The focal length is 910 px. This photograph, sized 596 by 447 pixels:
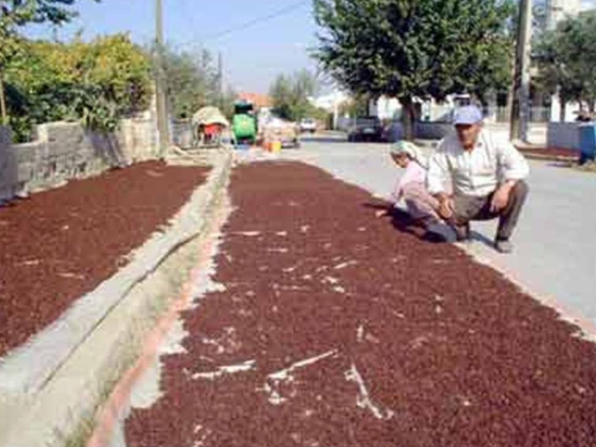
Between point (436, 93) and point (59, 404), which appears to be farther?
point (436, 93)

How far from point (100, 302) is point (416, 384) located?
2355 mm

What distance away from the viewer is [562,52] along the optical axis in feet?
167

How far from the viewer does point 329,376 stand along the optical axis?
4.84m

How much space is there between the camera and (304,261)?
27.4 feet

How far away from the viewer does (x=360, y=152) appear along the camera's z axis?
35274 millimetres

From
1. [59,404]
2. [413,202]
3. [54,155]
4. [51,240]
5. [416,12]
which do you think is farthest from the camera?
[416,12]

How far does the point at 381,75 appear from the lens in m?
43.8

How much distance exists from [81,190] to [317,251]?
21.8 ft

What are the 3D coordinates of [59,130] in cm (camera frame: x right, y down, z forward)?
(-429, -167, 1630)

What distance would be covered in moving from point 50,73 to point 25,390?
1842 cm

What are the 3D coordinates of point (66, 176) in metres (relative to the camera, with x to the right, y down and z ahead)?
(-4.26, -0.87, 16.70)

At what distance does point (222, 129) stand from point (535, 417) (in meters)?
38.3

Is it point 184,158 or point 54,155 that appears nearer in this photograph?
point 54,155

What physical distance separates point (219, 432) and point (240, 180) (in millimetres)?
16061

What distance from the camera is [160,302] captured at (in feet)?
22.3

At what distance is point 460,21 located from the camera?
4286 cm

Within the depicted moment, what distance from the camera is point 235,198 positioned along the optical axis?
1544cm

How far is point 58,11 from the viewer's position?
48.5ft

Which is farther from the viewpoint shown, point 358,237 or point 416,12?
point 416,12

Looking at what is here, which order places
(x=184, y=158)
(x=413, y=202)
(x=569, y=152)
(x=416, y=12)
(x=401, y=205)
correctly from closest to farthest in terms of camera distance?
(x=413, y=202)
(x=401, y=205)
(x=184, y=158)
(x=569, y=152)
(x=416, y=12)

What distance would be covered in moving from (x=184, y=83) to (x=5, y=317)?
42865 millimetres

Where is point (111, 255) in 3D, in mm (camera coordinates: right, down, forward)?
(-1647, 278, 7999)
